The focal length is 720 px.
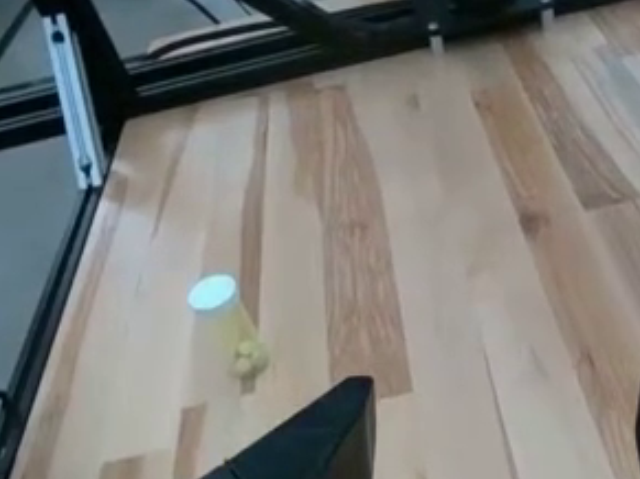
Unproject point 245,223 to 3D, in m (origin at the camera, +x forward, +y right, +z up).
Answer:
(0.560, -0.054, 0.012)

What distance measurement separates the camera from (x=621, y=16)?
2.112 ft

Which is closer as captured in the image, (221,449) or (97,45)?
(221,449)

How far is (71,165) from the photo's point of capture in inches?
28.98

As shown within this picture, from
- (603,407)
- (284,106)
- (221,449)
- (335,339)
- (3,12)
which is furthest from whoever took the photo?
(3,12)

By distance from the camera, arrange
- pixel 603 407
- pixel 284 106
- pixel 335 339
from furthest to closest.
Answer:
1. pixel 284 106
2. pixel 335 339
3. pixel 603 407

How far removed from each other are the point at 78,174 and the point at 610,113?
18.02 inches

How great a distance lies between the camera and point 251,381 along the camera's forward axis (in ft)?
1.419

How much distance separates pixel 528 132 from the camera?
545 mm

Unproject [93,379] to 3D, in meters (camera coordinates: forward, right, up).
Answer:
(0.476, -0.141, -0.089)

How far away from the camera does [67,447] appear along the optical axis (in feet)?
1.437

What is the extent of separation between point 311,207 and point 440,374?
20.0 cm

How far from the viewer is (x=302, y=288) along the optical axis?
48.2cm

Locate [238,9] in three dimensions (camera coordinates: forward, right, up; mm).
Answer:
(874, -89, 265)

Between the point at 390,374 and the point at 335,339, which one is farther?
the point at 335,339

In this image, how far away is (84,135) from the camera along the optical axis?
26.75 inches

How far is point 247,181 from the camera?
60.6 centimetres

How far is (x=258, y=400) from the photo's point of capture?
16.48 inches

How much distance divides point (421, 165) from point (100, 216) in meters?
0.271

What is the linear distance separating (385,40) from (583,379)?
0.441m

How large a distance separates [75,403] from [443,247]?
0.250m

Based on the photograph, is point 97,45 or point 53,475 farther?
point 97,45

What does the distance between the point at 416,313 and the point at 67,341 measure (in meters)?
0.243
